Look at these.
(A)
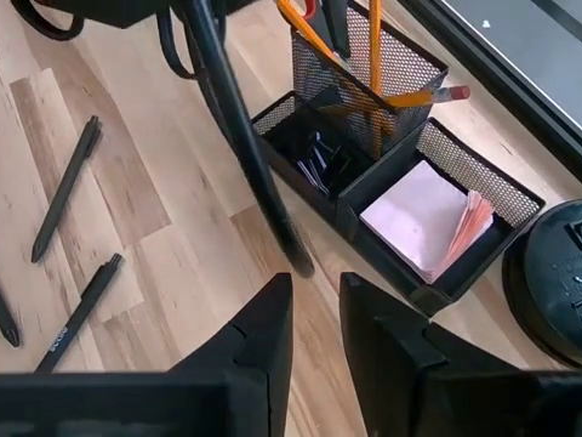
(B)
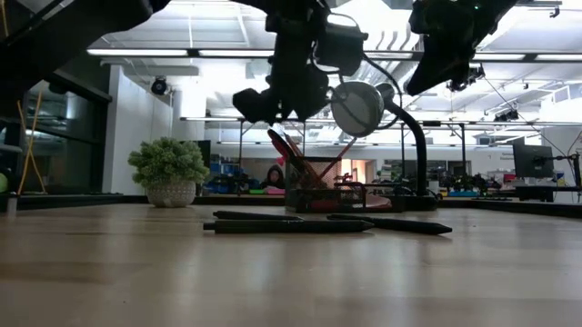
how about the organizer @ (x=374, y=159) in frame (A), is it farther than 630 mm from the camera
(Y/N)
N
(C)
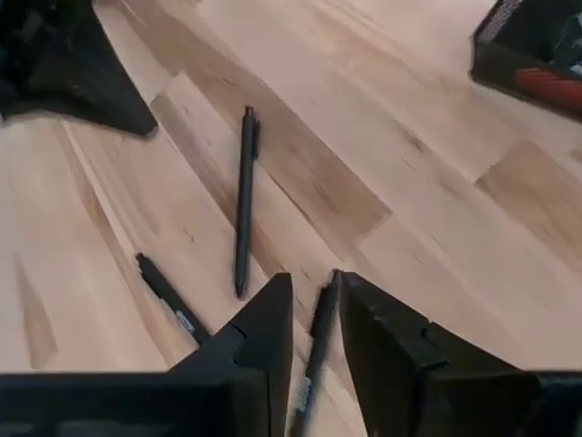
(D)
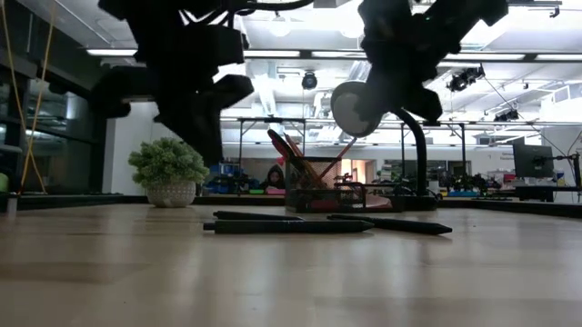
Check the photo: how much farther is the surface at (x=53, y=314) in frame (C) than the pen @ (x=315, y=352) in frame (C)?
Approx. 97 mm
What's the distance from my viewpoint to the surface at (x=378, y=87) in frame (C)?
Approx. 266 mm
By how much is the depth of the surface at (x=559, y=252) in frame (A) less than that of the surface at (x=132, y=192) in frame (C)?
51 mm
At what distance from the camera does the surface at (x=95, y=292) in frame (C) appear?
Approx. 313 mm
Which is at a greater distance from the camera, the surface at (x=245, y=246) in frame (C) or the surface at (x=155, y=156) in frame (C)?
The surface at (x=155, y=156) in frame (C)
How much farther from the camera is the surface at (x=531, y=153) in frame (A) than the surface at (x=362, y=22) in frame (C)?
64 mm
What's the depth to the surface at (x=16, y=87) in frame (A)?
Approx. 387 mm
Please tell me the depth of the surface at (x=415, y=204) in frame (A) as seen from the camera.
Approx. 317 mm
